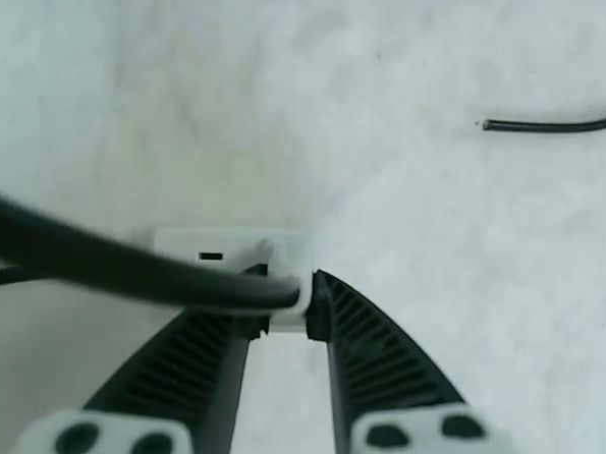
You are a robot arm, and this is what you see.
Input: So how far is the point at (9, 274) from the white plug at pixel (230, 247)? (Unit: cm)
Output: 6.7cm.
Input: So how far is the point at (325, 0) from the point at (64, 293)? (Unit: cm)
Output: 11.7cm.
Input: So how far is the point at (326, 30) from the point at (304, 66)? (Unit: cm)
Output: 1.3cm.
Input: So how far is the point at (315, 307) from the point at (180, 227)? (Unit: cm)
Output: 5.0cm.
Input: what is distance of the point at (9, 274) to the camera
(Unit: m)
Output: 0.140m.
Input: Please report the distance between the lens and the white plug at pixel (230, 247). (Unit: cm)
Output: 13.7cm.
